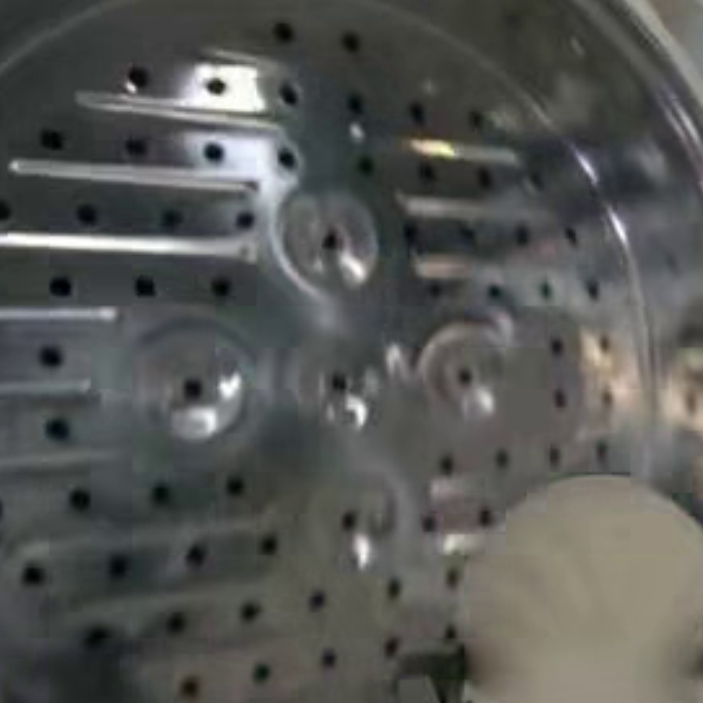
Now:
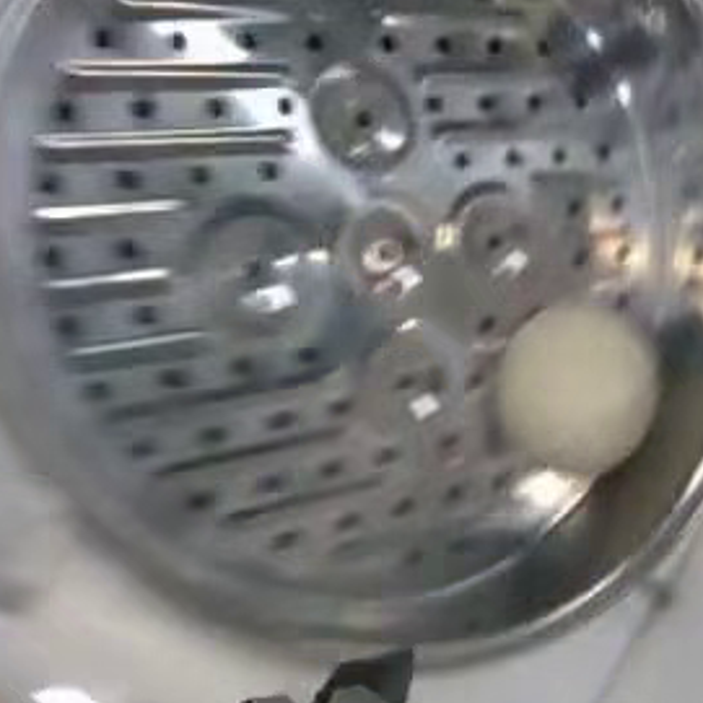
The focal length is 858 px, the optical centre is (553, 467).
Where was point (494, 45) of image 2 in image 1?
[483, 174]
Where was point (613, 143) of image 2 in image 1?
[604, 281]
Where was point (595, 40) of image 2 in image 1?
[592, 176]
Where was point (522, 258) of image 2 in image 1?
[496, 394]
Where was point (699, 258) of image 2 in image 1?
[692, 407]
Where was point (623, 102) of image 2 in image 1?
[619, 240]
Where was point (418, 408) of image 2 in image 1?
[362, 549]
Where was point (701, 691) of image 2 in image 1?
out of view
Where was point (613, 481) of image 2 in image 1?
moved
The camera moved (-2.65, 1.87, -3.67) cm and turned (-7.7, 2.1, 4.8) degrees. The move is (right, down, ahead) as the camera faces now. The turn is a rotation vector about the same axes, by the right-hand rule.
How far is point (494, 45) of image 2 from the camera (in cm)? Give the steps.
In image 1: (483, 174)
Lens distortion: small
Without the rotation = (483, 174) rotated by (7.7, -2.1, -4.8) degrees = (415, 46)
Parallax in x = 415 - 494 = -79 px
Pixels from centre = 415 - 553 = -138 px
Depth = (focal length * move right - pixels from centre * move ahead) / parallax = (858 * (-2.65) - (-138) * (-3.67)) / (-79) = (-2273.7 - 506.46) / (-79) = -2780.16 / (-79) = 35.2 cm
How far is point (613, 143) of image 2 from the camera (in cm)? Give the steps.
In image 1: (604, 281)
Lens distortion: small
Without the rotation = (604, 281) rotated by (7.7, -2.1, -4.8) degrees = (553, 154)
Parallax in x = 553 - 613 = -60 px
Pixels from centre = 553 - 553 = 0 px
Depth = (focal length * move right - pixels from centre * move ahead) / parallax = (858 * (-2.65) - 0 * (-3.67)) / (-60) = (-2273.7 - 0) / (-60) = -2273.7 / (-60) = 37.9 cm
